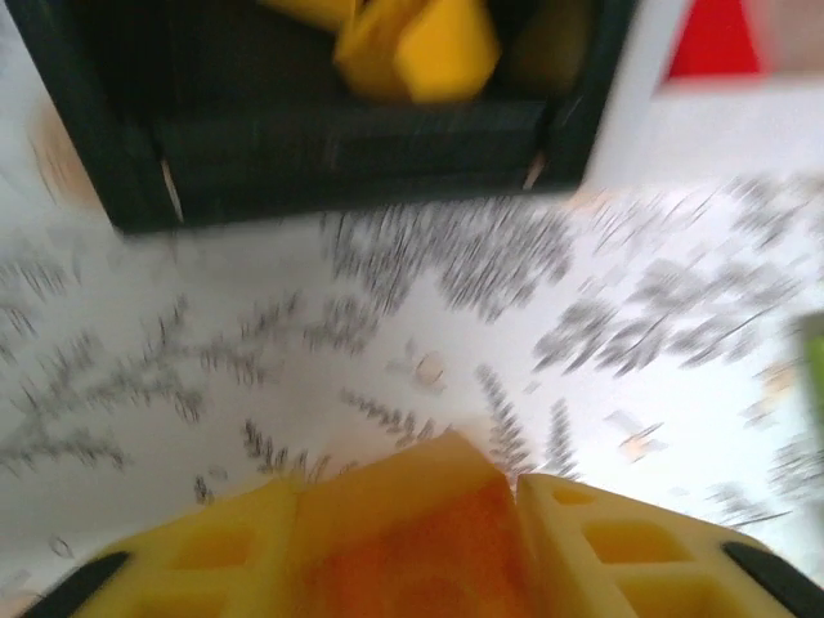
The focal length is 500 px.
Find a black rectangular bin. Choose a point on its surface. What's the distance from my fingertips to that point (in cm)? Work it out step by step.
Where the fingertips would meet: at (426, 493), depth ≈ 9.4 cm
Black rectangular bin: at (210, 112), depth ≈ 10.9 cm
Ahead = object depth − fingertip depth = 10.9 − 9.4 = 1.5 cm
Right of the fingertips ≈ -4.7 cm
Down from the fingertips ≈ -7.7 cm
Total distance = √(ahead² + right² + down²) = √(1.5² + (-4.7)² + (-7.7)²) = 9.1 cm
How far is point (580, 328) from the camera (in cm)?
16.6
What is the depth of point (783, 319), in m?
0.181
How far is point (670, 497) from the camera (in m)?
0.165
